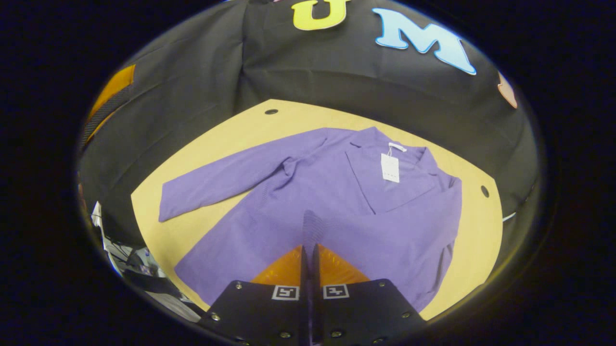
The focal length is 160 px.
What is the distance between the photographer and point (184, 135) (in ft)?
2.710

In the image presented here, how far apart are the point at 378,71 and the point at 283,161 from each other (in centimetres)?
47.0

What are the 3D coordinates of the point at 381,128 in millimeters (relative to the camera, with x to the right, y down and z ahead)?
(238, -182, 436)

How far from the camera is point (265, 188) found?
0.257 m

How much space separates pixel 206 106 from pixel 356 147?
1041 mm

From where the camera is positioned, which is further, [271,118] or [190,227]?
[271,118]

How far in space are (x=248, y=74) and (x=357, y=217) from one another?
0.930 m

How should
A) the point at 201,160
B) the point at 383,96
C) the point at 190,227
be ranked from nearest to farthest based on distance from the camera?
the point at 190,227 < the point at 201,160 < the point at 383,96

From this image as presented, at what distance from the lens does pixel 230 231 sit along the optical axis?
194 mm

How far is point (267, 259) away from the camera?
0.166 m

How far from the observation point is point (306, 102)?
0.618 m

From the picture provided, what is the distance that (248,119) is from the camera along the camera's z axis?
48.1cm

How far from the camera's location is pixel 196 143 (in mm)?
397

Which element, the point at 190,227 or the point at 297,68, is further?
the point at 297,68

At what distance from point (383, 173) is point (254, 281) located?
0.289 m

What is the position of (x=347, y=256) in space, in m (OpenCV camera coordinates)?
(0.050, 0.116, 0.171)

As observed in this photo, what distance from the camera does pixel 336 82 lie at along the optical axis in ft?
1.572

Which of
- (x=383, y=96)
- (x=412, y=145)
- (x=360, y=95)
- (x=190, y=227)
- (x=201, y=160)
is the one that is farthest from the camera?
(x=360, y=95)

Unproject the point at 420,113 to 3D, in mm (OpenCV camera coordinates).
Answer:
(383, -249, 377)

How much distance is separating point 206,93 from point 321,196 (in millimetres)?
1071

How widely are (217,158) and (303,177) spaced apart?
23.2cm

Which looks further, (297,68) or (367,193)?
(297,68)

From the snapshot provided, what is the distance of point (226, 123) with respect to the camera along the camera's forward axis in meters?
0.477
